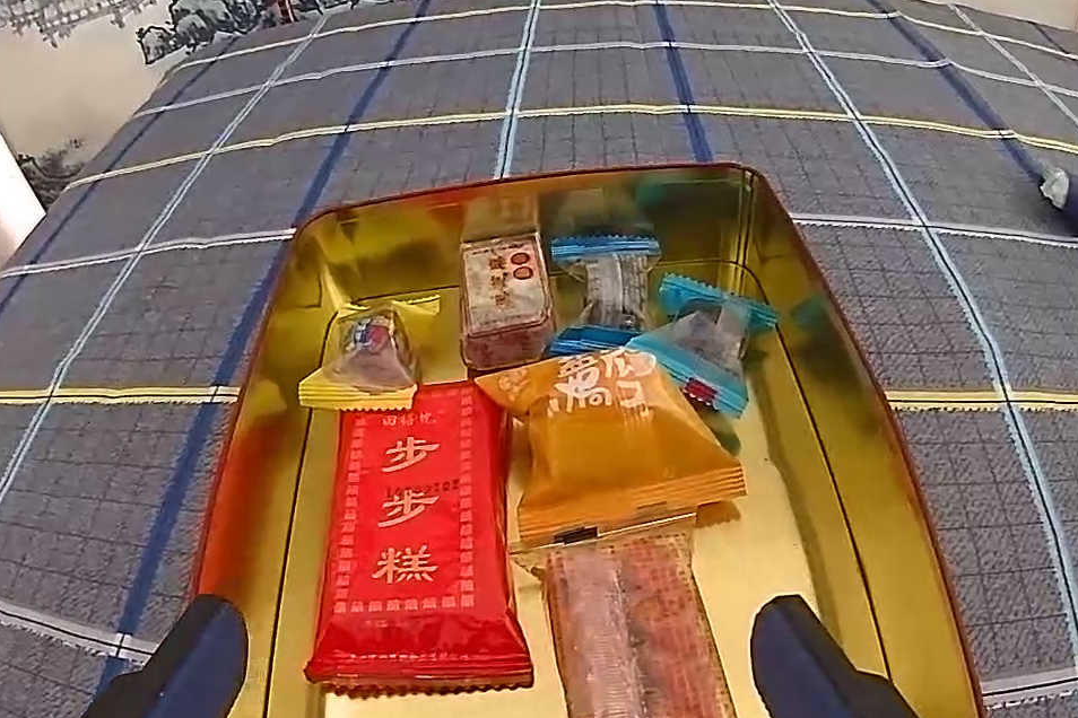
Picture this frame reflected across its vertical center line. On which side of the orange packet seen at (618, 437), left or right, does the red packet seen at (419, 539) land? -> Right
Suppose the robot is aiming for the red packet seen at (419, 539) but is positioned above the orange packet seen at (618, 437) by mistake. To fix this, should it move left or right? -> Left
